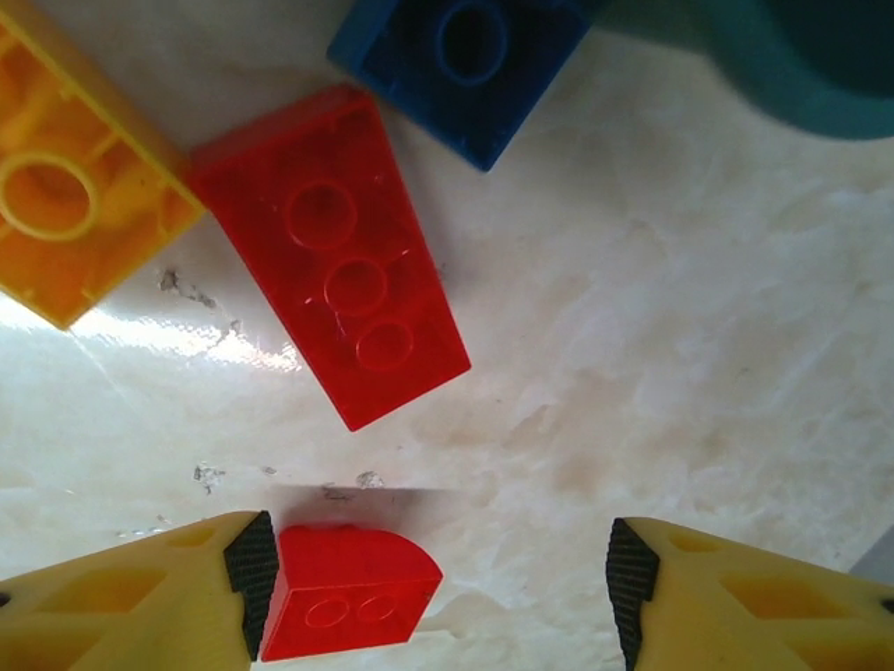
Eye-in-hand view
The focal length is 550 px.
[request] If this scene were split into depth-ordered layers for compositing, would the layer for the small red rounded brick at <342, 587> sit above the layer for the larger red brick at <335, 260>?
[reply] no
[request] If the small red rounded brick at <342, 587> gets picked up only if it is not farther from the camera than the larger red brick at <335, 260>, does the small red rounded brick at <342, 587> get picked up?
[reply] no
